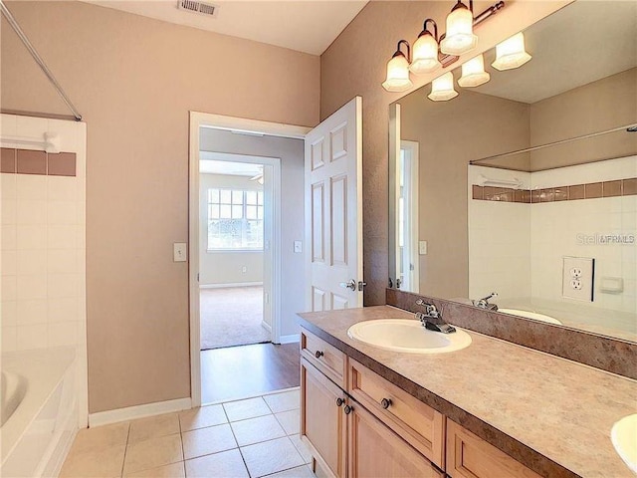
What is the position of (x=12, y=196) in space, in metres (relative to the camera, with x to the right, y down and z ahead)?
(-1.77, -0.24, 2.09)

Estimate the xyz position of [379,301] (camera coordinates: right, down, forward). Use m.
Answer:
(0.37, 0.38, 2.19)

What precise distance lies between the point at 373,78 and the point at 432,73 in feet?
1.71

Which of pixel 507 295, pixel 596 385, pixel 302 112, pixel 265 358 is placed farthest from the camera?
pixel 265 358

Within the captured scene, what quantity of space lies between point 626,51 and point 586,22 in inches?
7.6

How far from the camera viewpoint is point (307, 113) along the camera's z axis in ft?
9.53

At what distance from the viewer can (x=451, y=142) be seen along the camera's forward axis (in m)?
1.74

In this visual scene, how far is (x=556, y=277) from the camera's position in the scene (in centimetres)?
125

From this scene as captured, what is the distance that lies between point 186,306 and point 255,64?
72.4 inches

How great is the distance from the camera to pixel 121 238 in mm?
2346

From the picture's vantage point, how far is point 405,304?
1.94 m

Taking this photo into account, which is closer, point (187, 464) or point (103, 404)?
point (187, 464)

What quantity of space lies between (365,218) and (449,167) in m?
0.70

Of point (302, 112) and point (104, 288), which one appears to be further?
point (302, 112)

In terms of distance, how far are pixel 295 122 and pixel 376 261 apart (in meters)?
1.34

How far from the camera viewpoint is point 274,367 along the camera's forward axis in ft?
10.6

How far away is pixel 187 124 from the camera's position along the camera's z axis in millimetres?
2496

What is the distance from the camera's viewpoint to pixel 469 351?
4.07 ft

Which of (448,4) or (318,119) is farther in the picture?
(318,119)

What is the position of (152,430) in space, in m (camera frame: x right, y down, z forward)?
(-1.02, 1.18, 2.23)

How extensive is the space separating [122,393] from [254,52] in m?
2.56

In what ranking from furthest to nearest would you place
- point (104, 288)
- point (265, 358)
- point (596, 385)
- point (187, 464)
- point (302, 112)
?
point (265, 358)
point (302, 112)
point (104, 288)
point (187, 464)
point (596, 385)

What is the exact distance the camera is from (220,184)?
25.7ft
